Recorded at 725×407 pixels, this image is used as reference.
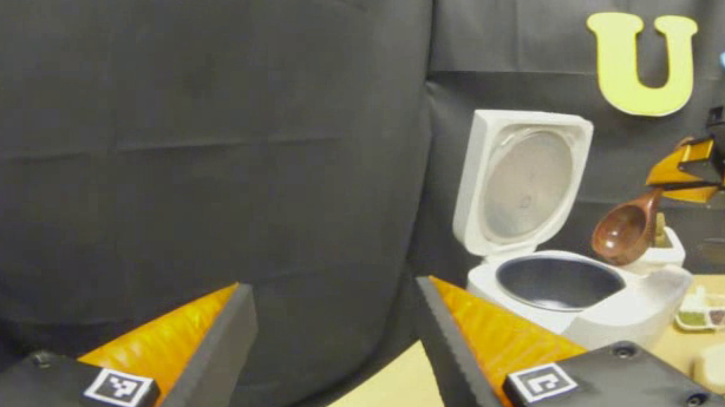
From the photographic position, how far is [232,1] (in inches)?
25.45

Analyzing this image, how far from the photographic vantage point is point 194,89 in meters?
0.654

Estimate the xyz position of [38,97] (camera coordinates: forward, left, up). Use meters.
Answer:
(0.425, 0.532, 0.162)

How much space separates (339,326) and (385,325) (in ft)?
0.872

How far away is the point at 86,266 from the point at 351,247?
29.19 inches

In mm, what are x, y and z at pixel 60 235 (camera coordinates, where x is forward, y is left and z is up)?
(524, 534, -103)

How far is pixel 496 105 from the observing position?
3.614 feet

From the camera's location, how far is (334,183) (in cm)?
102.9

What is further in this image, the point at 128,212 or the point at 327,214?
the point at 327,214

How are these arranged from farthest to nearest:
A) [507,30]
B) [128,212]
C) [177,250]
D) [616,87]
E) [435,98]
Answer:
1. [435,98]
2. [507,30]
3. [616,87]
4. [177,250]
5. [128,212]

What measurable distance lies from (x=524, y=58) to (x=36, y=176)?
1295mm

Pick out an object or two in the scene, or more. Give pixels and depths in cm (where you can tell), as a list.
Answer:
- white rice cooker [574,283]: 60.0 cm
- wooden spoon [624,231]

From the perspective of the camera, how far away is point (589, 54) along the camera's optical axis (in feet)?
2.935

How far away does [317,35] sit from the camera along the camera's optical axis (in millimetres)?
857

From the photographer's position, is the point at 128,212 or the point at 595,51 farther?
the point at 595,51

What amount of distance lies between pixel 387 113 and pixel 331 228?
1.424 ft

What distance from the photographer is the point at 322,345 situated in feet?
3.775

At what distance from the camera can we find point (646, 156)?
0.851m
